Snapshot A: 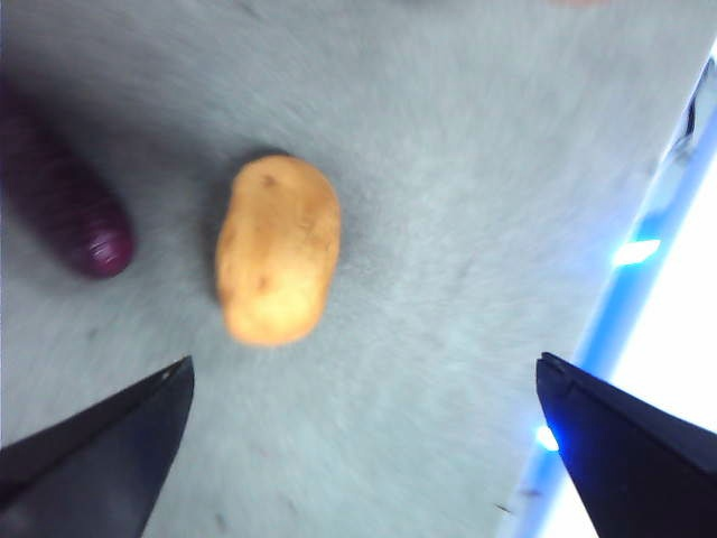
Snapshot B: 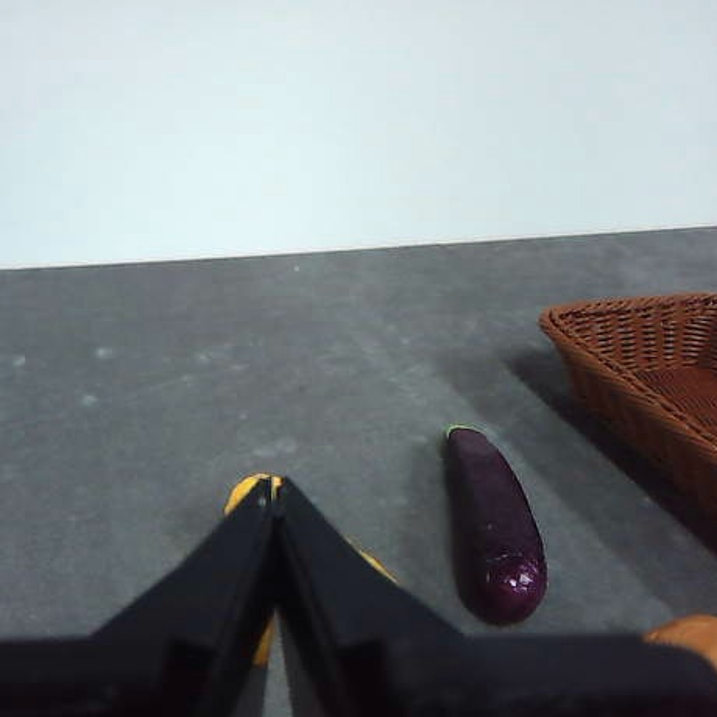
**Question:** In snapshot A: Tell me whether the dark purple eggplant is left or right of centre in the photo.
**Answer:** left

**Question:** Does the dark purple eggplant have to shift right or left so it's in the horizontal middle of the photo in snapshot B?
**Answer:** left

